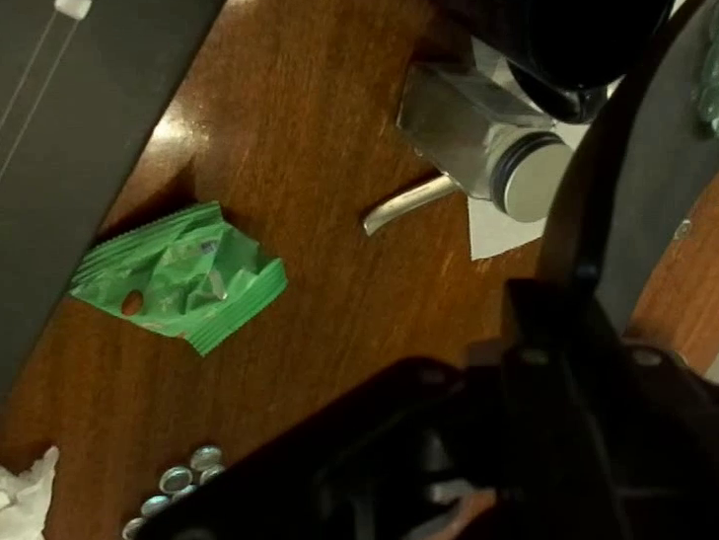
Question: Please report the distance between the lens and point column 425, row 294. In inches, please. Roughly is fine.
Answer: 19 inches

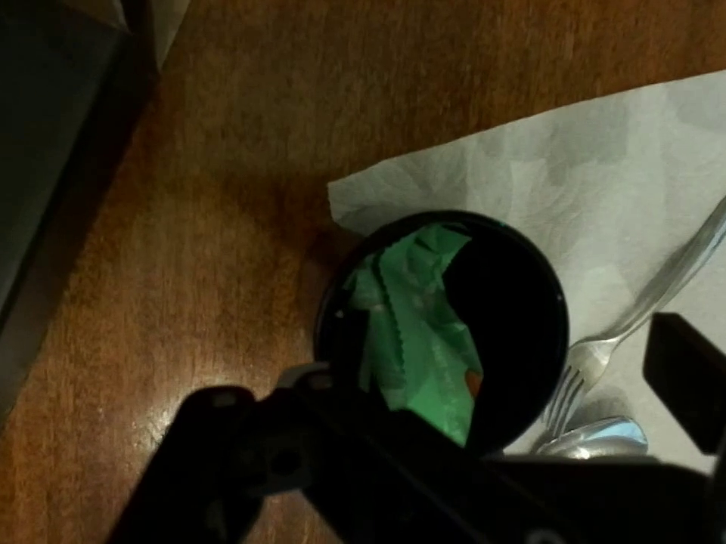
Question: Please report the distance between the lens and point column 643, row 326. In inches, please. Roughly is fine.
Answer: 11 inches

